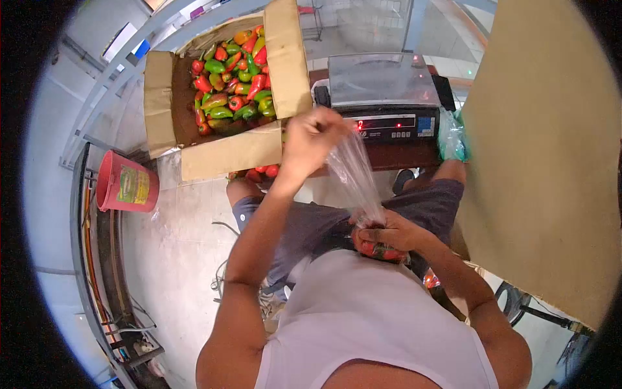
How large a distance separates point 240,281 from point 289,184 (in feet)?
0.617

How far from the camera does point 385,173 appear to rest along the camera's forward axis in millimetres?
987

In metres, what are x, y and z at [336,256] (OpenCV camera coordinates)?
(0.013, 0.143, 0.377)

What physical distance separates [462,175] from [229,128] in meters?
0.689

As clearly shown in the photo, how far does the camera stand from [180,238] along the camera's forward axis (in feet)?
3.727

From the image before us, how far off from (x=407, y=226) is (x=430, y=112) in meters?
0.406

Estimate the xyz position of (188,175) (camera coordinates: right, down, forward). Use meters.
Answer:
(-0.369, -0.021, 0.425)

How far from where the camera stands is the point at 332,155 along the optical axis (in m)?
0.321

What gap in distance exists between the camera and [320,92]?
0.671m

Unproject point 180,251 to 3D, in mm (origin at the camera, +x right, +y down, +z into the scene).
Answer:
(-1113, 498, 1113)

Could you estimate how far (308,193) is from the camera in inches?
43.42

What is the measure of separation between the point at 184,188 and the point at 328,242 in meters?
1.324

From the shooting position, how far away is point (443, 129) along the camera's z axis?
21.96 inches

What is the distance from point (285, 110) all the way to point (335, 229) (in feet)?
1.018

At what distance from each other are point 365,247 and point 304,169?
0.180m

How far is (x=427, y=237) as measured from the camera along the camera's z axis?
1.066ft

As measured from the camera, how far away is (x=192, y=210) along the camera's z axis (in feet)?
3.823

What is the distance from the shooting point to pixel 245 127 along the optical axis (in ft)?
1.749
